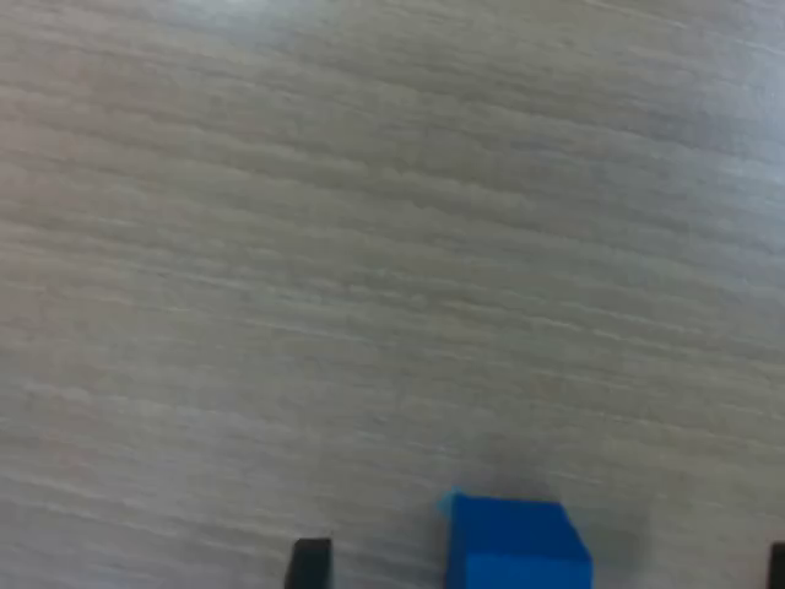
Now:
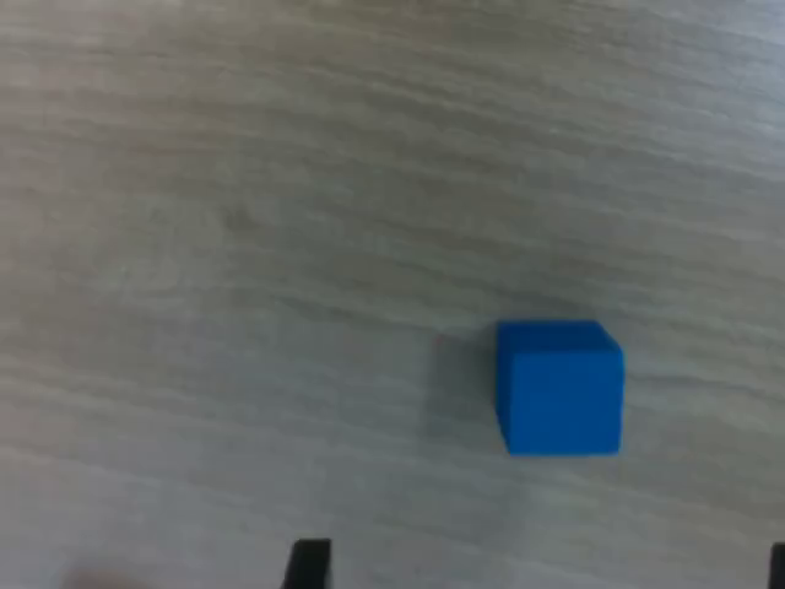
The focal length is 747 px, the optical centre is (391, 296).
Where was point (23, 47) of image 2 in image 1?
out of view
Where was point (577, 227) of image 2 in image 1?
out of view
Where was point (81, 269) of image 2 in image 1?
out of view
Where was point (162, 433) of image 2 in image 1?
out of view
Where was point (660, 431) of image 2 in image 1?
out of view
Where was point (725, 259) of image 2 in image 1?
out of view
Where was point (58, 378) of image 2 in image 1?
out of view
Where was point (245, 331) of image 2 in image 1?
out of view
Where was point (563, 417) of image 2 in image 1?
out of view
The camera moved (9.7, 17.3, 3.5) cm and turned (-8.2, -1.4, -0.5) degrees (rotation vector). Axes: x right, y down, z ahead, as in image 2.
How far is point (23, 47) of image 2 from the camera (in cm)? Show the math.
Same point in image 1: out of view, so can't triangulate
Estimated depth ≈ 17.3 cm
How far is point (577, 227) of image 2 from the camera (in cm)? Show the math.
Same point in image 1: out of view, so can't triangulate
Estimated depth ≈ 18.5 cm
